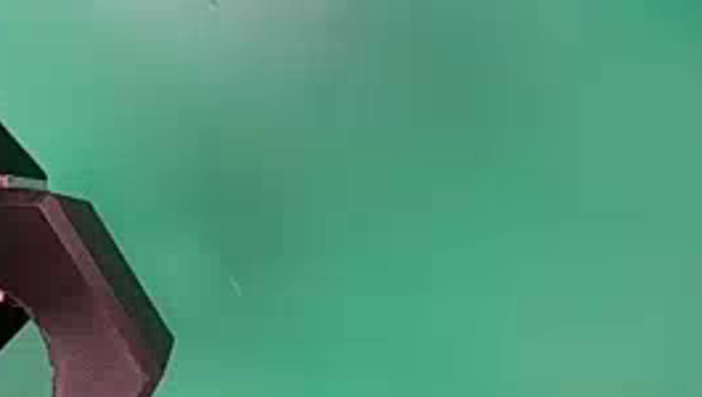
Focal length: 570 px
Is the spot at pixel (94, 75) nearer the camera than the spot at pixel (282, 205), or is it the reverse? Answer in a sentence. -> The spot at pixel (94, 75) is the nearer one.
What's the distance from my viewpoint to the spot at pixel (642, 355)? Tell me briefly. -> Depth: 0.38 metres.
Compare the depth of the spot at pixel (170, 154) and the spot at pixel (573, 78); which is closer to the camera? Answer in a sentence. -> Pretty sure it's the spot at pixel (170, 154).
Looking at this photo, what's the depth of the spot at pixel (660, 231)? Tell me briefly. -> Depth: 0.37 metres.
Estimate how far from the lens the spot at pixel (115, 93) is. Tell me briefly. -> Estimated at 0.23 metres.
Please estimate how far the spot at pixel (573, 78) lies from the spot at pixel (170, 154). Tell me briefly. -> Close to 0.22 metres.
